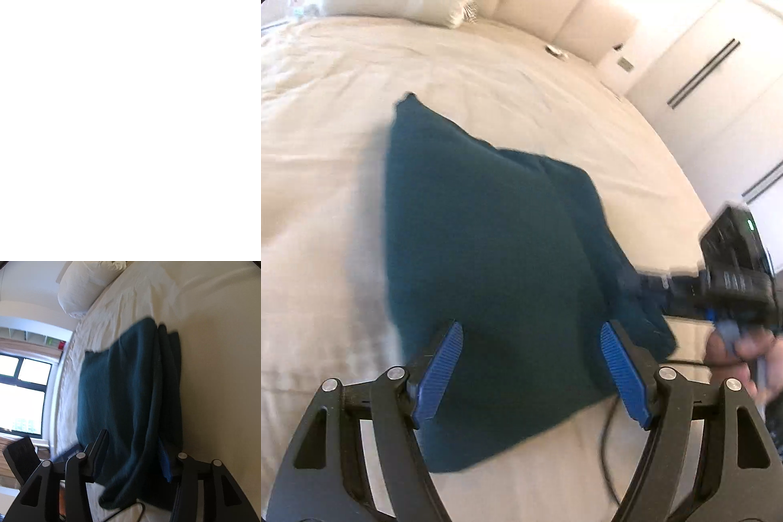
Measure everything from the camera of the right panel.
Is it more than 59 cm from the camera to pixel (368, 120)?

No

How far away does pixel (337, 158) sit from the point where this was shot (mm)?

257

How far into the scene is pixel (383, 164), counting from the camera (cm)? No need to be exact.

29

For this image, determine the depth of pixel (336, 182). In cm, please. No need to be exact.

24

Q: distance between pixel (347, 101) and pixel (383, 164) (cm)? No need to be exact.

23

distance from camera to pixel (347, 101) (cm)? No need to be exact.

32

